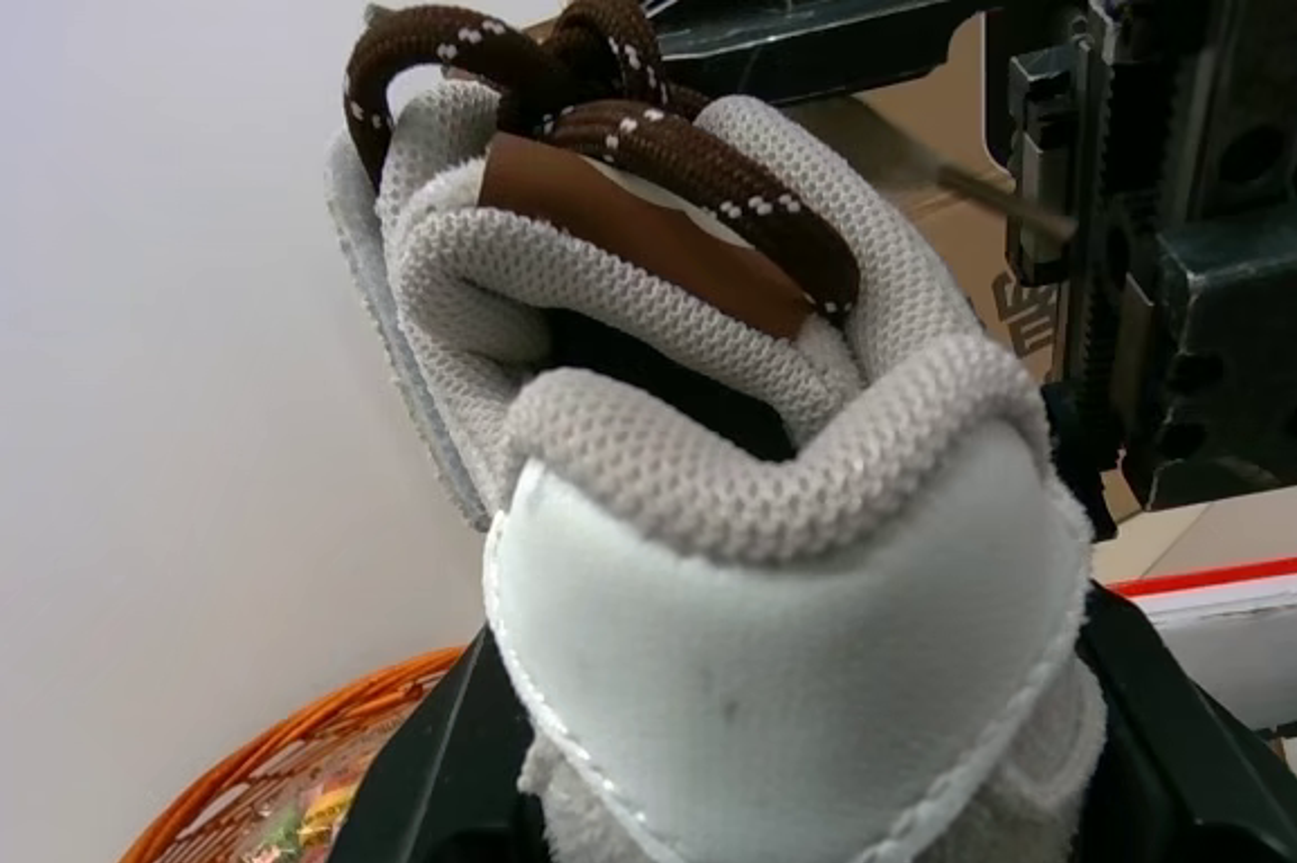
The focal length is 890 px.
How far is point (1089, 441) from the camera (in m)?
0.115
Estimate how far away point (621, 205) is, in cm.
6.6
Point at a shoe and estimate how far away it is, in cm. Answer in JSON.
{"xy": [787, 544], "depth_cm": 5.4}
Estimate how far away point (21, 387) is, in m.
0.490
